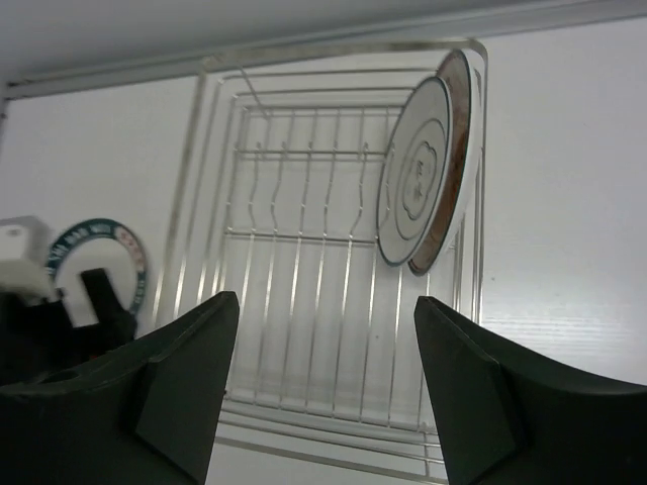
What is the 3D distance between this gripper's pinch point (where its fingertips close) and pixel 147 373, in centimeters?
7.8

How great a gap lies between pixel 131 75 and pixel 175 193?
0.750 feet

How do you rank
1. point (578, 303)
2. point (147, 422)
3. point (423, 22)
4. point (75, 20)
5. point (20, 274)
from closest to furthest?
point (147, 422) < point (20, 274) < point (578, 303) < point (423, 22) < point (75, 20)

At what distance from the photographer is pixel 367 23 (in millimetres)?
531

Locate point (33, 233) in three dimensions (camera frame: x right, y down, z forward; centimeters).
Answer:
(-24.9, -1.1, 33.0)

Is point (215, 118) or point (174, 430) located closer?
point (174, 430)

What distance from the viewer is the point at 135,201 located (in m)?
0.56

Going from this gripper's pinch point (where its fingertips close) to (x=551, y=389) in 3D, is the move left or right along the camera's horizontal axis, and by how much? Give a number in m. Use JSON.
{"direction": "right", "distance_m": 0.038}

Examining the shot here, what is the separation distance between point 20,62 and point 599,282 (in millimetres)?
892

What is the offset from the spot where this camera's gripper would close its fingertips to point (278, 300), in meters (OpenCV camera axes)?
(-0.060, 0.043, 0.332)

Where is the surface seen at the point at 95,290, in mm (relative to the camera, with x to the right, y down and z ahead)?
(-217, 40, 364)

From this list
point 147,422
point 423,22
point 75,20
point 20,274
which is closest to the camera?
point 147,422

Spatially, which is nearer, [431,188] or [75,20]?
[431,188]

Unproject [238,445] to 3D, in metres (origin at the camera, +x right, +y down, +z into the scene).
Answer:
(-0.107, 0.228, 0.455)

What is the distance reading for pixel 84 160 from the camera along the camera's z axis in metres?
0.59

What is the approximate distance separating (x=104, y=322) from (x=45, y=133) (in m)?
0.43

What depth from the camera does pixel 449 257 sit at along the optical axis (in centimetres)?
44.9

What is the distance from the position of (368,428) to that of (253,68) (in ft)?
1.62

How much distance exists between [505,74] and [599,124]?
12.3 centimetres

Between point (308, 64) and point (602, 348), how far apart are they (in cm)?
49.0

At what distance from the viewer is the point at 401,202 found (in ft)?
1.31

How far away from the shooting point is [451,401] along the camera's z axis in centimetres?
10.8

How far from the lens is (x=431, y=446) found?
40.6 centimetres

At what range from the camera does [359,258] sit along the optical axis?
18.58 inches

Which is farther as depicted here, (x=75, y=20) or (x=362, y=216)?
(x=75, y=20)

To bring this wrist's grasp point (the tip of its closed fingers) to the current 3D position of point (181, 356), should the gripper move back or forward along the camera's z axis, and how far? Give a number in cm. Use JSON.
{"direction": "back", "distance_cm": 5.4}

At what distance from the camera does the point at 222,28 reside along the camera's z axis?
55.2 centimetres
